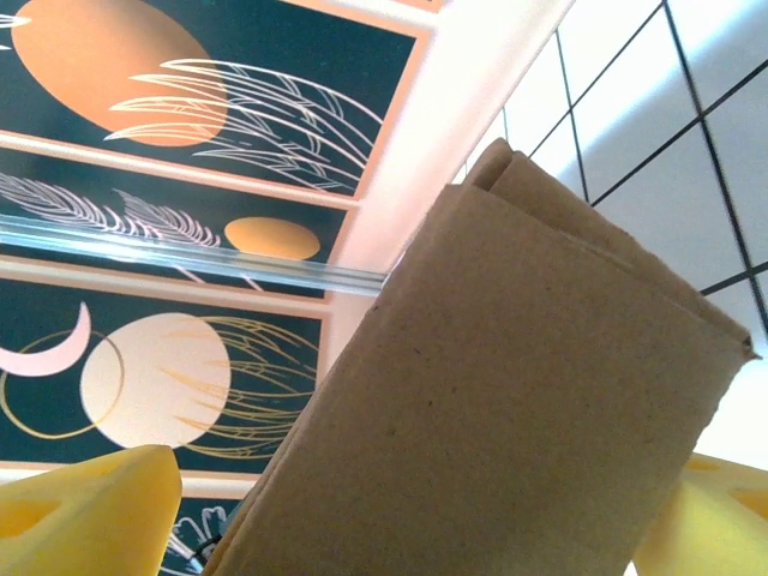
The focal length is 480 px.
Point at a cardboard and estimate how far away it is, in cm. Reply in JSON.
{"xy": [505, 423], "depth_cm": 6.5}
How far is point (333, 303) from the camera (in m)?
1.007
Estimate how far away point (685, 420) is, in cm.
6.7
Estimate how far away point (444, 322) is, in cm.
6.4
